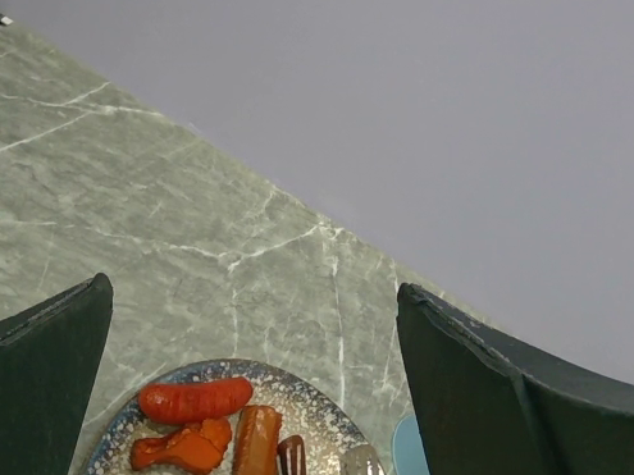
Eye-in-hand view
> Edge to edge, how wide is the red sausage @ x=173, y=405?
Roughly 2.7 centimetres
